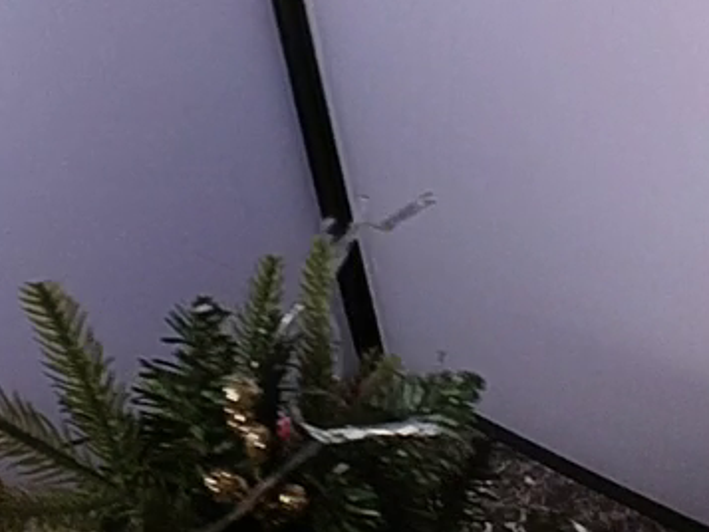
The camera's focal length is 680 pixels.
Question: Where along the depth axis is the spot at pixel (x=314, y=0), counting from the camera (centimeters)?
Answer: about 78.6 cm

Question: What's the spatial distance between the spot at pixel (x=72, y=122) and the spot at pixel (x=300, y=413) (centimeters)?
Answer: about 61.7 cm

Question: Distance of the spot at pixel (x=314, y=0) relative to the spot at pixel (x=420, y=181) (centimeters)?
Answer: about 26.3 cm

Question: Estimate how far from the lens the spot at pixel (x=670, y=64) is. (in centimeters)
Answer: about 43.7 cm

